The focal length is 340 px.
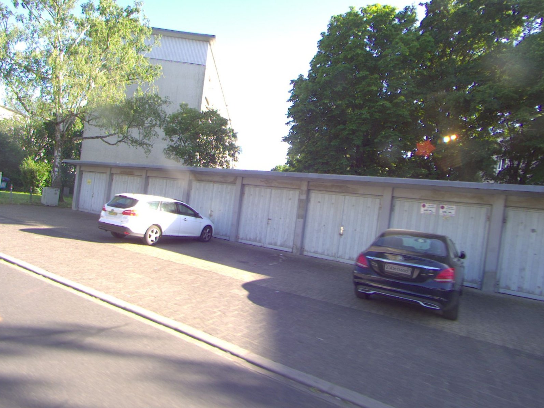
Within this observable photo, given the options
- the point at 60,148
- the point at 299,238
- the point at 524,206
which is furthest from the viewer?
the point at 60,148

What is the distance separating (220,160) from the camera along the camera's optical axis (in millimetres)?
24656

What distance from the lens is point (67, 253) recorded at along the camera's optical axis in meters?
7.58

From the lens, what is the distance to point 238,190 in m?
13.4

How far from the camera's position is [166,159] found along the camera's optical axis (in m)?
31.0

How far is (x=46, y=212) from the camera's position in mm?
15746

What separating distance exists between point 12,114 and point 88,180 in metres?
64.2

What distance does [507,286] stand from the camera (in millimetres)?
9307

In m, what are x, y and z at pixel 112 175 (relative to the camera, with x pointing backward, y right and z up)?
(-17.55, -8.58, 1.44)

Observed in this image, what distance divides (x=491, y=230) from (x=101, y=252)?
407 inches

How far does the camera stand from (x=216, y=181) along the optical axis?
46.2ft

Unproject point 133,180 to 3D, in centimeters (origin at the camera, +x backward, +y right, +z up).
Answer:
(-1678, -710, 118)

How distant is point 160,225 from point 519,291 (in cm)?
1020

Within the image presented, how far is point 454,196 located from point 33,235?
12.2 m

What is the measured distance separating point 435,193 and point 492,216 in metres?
1.52

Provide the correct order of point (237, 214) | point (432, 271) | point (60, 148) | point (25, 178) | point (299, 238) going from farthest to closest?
point (25, 178) > point (60, 148) > point (237, 214) > point (299, 238) > point (432, 271)

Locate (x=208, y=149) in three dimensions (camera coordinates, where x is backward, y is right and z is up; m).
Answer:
(-21.25, -4.06, 3.36)

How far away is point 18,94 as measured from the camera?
1621 cm

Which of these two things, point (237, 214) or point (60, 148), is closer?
point (237, 214)

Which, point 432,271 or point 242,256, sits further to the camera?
point 242,256

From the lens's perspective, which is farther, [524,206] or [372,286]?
[524,206]

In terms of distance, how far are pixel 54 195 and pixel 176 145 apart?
9450 millimetres

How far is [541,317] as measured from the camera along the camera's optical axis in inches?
291
